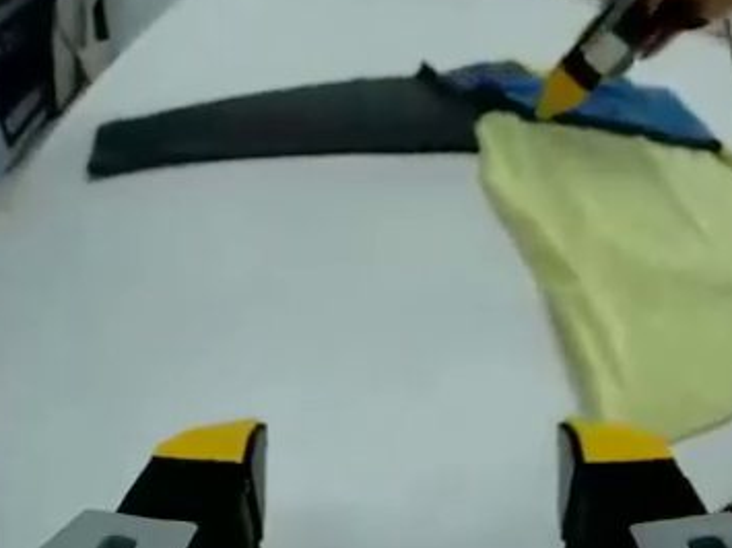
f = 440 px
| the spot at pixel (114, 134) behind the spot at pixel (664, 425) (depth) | 6.1 inches. |
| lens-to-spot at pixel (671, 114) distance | 16.1 inches. |
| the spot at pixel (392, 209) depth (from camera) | 11.0 inches. |
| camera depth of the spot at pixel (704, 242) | 10.4 inches. |
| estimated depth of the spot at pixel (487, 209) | 11.1 inches. |
